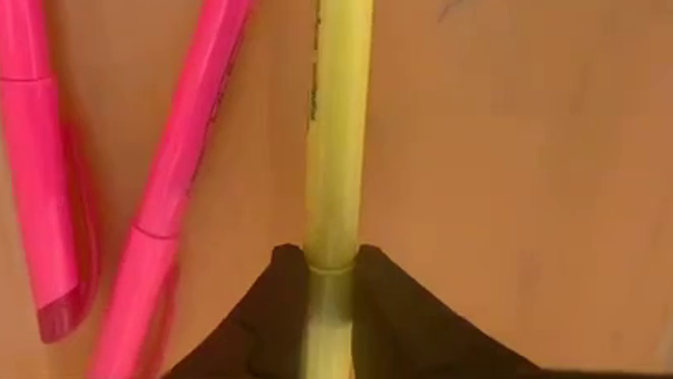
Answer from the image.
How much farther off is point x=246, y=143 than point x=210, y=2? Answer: 2.1 centimetres.
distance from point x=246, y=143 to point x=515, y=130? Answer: 6.2 centimetres.
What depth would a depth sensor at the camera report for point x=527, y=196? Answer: 13.6 centimetres.
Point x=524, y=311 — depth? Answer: 15.1 centimetres.
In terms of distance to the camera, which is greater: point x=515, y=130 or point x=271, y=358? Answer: Point x=515, y=130.
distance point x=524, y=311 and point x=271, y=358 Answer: 10.6 centimetres.
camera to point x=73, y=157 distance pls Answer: 11.2 centimetres.
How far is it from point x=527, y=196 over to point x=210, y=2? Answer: 8.7 centimetres.
